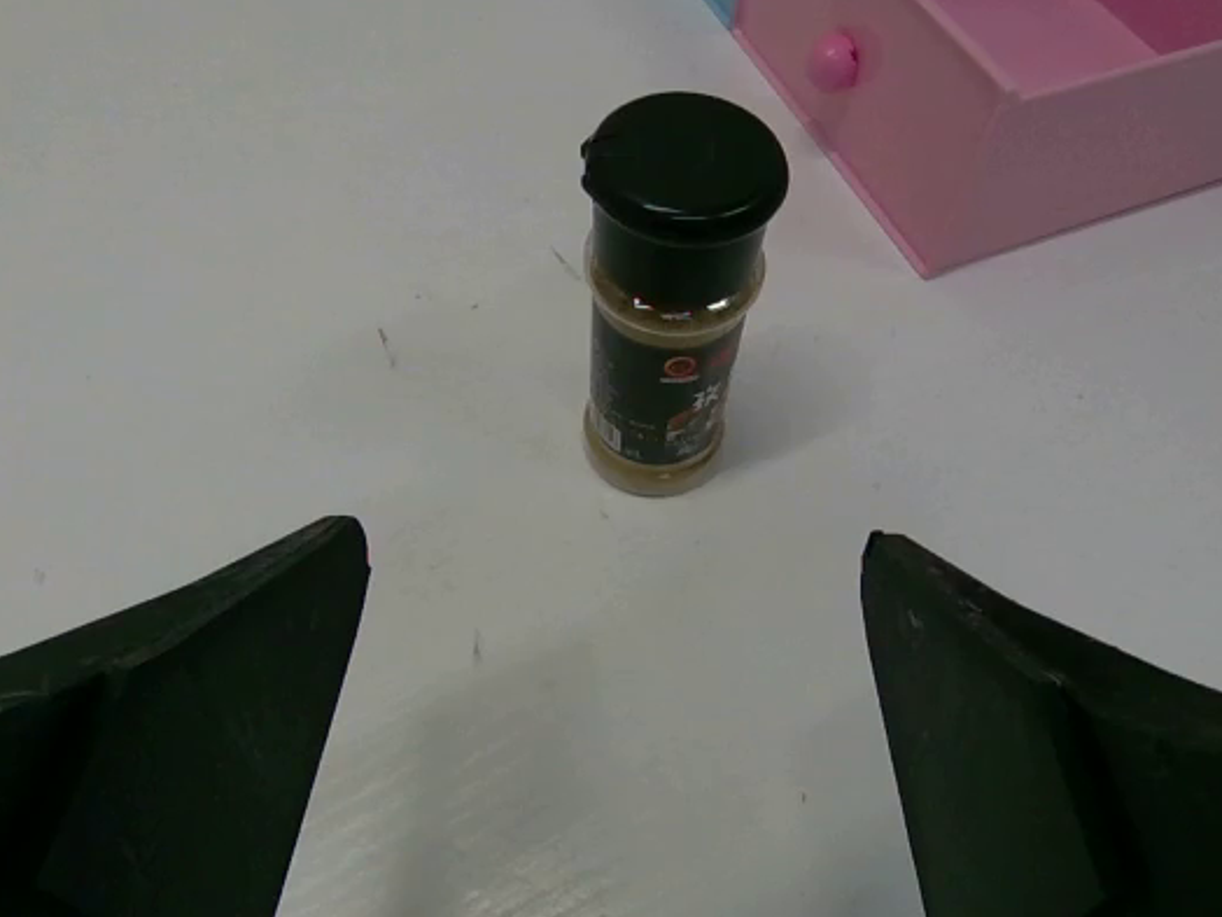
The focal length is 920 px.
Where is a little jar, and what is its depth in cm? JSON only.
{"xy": [679, 313], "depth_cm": 19.3}
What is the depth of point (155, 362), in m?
0.27
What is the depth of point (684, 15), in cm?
38.2
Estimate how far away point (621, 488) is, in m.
0.26
